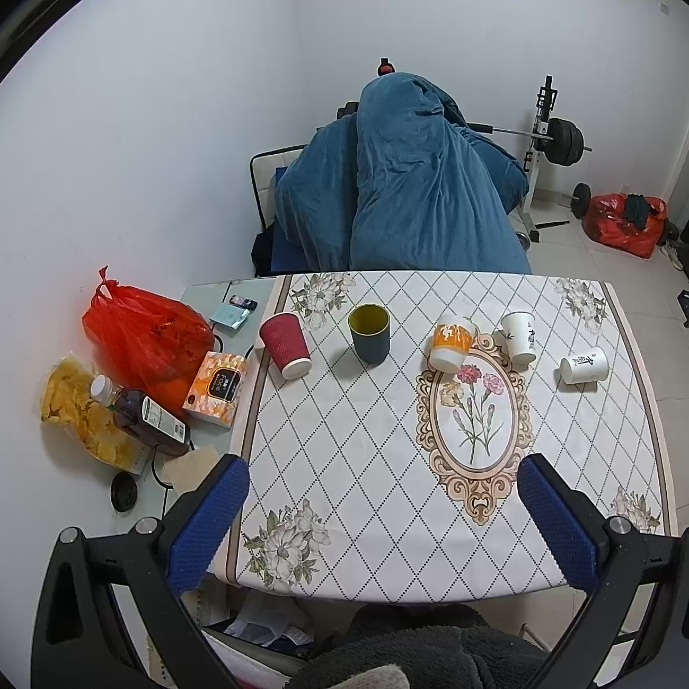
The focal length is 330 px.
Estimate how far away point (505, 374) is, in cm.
59.8
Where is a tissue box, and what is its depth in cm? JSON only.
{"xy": [213, 396], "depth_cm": 54.6}
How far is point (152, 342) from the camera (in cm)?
50.3
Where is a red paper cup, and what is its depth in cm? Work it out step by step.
Position in the image: (281, 333)
Opposite edges: (275, 315), (296, 378)
Size in the image = √((296 - 275)² + (378 - 315)²) = 66 px
True size ≈ 12.7 cm
Distance = focal length × true size / size in the image = 330 × 12.7 / 66 = 63.5 cm
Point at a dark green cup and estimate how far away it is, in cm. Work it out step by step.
Position in the image: (369, 319)
Opposite edges: (369, 303), (369, 364)
Size in the image = 364 - 303 = 61 px
True size ≈ 11.3 cm
Distance = focal length × true size / size in the image = 330 × 11.3 / 61 = 61.1 cm
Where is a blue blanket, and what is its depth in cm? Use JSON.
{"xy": [390, 187], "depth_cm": 79.9}
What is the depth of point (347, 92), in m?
1.571
